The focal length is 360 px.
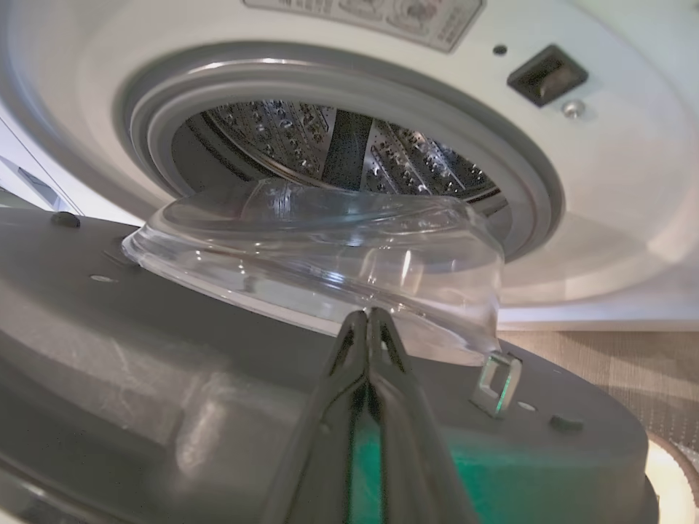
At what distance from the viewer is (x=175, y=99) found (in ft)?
0.611

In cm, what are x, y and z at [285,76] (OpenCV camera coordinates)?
(-2.8, -8.2, 15.8)

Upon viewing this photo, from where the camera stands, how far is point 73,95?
0.200m

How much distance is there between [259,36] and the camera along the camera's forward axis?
5.51 inches

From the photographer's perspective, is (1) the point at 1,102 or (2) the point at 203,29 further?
(1) the point at 1,102

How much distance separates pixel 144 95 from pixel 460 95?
16.0 cm

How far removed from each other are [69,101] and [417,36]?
20.3 centimetres

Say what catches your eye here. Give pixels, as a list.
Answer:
- glass bowl [314,247]
- drum [336,146]

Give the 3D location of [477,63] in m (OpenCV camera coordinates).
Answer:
(0.049, -0.076, 0.133)

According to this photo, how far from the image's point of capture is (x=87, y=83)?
18.5 centimetres

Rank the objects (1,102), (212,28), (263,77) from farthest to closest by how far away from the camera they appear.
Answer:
(1,102) > (263,77) > (212,28)

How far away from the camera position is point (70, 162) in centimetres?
28.1

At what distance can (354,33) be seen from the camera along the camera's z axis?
130mm

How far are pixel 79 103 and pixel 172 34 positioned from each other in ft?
0.344

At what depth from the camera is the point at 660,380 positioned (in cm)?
42.3

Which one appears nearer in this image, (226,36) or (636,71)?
(636,71)

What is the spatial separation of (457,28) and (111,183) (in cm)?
30.9

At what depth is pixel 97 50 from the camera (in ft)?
0.521
